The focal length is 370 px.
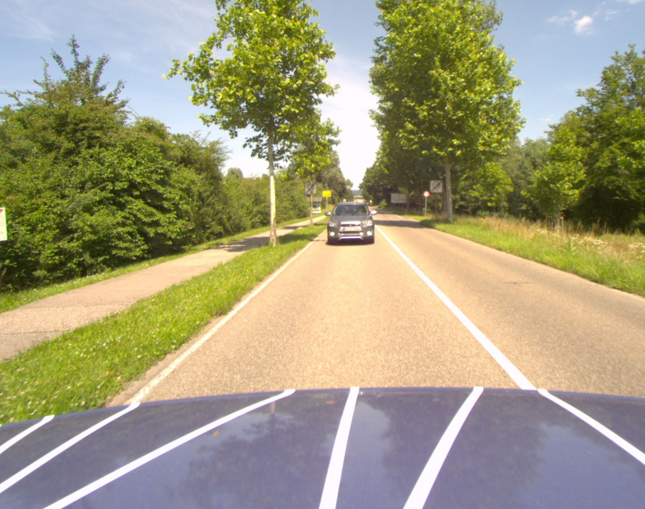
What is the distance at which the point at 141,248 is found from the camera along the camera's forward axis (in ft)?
39.7

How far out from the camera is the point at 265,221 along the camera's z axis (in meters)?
28.9

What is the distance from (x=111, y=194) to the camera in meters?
12.0

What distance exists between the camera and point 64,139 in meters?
11.3

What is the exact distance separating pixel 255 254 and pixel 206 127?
491 cm

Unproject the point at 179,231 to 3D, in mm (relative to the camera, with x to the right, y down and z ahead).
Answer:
(-5298, -926, 14286)

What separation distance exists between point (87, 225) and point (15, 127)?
14.9 feet

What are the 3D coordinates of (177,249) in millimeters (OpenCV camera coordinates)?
(-5162, -250, 13860)

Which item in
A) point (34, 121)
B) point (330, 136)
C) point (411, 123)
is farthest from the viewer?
point (330, 136)

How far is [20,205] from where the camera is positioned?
9.39 metres

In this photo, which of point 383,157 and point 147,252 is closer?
point 147,252

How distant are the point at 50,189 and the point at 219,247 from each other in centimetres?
691

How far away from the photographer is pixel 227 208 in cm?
2102

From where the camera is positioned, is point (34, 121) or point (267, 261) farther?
point (34, 121)

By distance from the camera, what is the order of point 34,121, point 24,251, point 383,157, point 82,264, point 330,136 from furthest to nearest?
point 383,157 > point 330,136 > point 34,121 > point 82,264 > point 24,251

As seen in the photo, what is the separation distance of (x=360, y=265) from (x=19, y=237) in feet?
26.2

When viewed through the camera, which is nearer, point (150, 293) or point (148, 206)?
point (150, 293)

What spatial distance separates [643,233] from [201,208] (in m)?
33.9

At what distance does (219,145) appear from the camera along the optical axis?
1854 cm

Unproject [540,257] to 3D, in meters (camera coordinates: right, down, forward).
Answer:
(5.78, 0.06, 9.24)

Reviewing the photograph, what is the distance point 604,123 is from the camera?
25.9m

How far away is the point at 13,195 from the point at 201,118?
553 cm

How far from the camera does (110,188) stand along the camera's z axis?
11.7m
